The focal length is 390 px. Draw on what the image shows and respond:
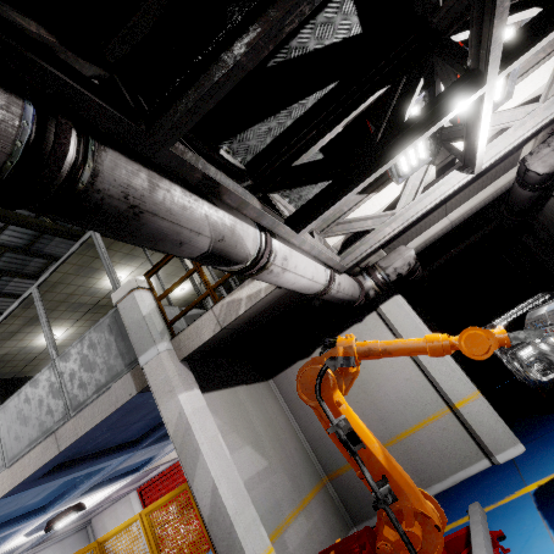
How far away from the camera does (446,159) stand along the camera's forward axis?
5.20 meters

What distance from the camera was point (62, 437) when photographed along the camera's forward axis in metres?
7.04

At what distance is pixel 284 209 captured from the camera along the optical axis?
168 inches

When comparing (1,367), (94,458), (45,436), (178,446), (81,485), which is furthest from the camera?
(81,485)

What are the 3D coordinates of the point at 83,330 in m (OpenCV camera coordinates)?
(-5.51, 1.49, 10.73)

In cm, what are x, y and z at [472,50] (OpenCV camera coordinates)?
(145, -170, 295)

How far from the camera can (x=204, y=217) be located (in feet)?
7.74

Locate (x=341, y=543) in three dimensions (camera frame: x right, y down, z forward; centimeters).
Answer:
(46, 199, 325)

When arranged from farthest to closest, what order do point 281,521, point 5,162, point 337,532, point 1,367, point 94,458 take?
point 1,367, point 94,458, point 337,532, point 281,521, point 5,162

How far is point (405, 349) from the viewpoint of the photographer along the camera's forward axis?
3.47 meters

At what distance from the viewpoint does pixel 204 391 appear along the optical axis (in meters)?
7.02

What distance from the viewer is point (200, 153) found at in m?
2.56

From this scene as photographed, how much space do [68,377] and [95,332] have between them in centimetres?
103

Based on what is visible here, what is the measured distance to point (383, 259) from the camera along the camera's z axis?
282 inches

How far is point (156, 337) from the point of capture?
6242 mm

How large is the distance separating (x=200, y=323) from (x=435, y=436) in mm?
5096

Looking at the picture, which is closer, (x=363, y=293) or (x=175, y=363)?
(x=175, y=363)

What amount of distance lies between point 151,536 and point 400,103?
21.1ft

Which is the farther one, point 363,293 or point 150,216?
point 363,293

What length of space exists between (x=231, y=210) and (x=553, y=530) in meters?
4.88

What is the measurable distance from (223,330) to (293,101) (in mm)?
3852

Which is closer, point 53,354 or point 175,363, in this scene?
point 175,363

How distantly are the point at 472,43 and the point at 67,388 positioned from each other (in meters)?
7.90
